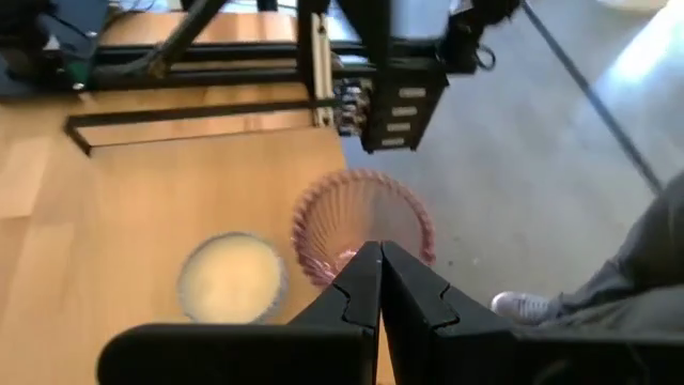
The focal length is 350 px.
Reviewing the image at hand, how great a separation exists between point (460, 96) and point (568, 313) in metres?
1.120

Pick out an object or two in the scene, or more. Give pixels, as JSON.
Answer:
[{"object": "purplish-pink glass holder", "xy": [363, 222]}]

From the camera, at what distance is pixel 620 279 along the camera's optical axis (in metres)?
0.809

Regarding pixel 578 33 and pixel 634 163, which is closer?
pixel 634 163

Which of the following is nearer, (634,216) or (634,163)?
(634,216)

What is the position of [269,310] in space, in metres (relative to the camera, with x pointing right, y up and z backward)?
(-0.043, -0.066, -0.198)

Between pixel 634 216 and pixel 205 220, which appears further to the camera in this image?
pixel 634 216

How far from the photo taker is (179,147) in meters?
0.276

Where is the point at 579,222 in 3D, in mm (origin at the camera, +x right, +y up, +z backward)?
(957, -110, -1400)

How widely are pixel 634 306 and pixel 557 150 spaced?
107.8cm

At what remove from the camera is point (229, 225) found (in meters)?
0.248

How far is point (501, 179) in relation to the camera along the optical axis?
147.1 centimetres

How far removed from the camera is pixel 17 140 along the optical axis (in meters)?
0.431

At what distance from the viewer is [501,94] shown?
1.770 m

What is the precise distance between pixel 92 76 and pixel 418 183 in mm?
1147

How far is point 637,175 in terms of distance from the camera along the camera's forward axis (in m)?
1.579

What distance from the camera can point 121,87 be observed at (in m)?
0.485

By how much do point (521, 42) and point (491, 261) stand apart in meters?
1.498
